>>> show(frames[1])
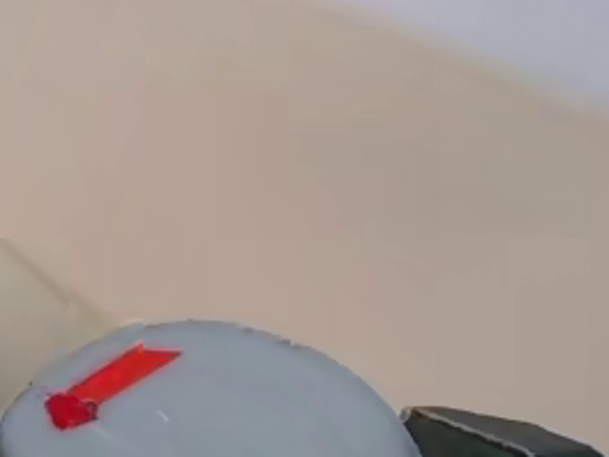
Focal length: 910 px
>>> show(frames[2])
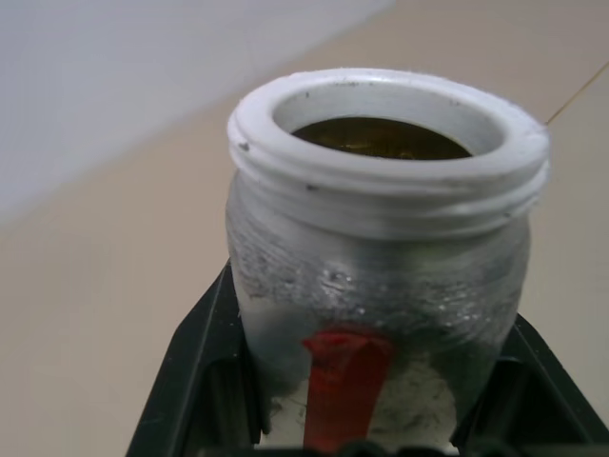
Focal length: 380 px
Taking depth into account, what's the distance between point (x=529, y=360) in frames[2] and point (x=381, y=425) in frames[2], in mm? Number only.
28
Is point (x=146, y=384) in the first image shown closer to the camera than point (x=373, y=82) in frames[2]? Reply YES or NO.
NO.
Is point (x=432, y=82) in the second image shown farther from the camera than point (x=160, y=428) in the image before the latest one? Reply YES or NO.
NO.
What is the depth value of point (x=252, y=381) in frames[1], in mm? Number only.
99
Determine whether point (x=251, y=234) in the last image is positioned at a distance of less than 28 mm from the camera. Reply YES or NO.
NO.
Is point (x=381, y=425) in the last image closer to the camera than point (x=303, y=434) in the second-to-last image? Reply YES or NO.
YES.
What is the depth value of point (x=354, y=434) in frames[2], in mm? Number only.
61
